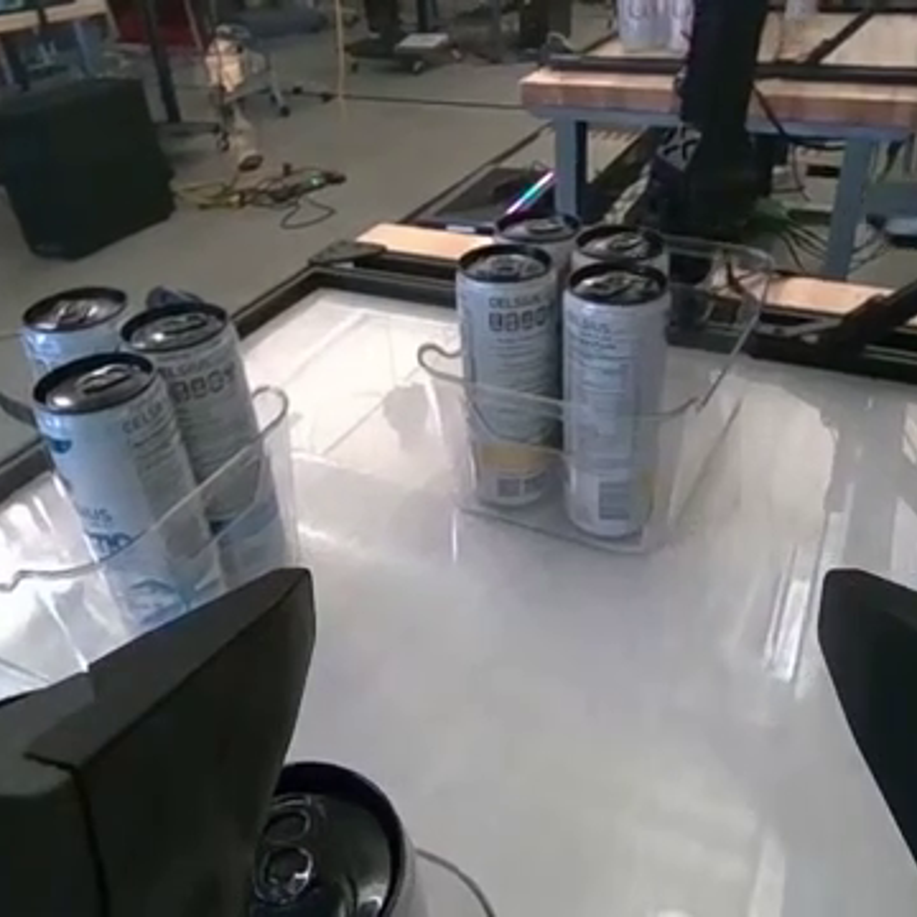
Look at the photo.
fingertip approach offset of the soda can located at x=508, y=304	14.4 inches
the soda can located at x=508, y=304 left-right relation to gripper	left
